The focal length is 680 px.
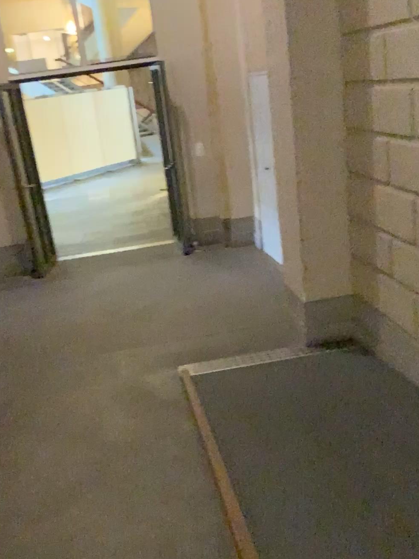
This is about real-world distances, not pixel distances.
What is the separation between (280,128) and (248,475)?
2.51 metres

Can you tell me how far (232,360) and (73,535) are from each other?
76.7 inches

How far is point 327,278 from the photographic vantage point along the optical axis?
16.0 ft

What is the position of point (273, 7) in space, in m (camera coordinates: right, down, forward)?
(0.41, -1.72, 4.47)

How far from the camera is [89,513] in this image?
3241 mm

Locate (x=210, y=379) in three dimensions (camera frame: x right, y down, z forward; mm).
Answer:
(4, 650, 4401)

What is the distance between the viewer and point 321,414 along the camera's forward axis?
146 inches

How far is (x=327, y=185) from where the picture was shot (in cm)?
464

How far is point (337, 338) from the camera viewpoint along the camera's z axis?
4.93m

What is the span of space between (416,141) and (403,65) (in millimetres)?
377

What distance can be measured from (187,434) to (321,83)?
7.72 ft

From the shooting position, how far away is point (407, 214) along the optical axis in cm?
362

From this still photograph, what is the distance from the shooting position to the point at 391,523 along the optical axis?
2578 mm

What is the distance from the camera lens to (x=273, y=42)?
4587mm

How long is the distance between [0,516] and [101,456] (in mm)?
666

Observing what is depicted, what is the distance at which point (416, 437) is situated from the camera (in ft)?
10.7

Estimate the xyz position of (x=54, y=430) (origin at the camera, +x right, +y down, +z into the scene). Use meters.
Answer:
(-0.95, 0.93, 4.12)
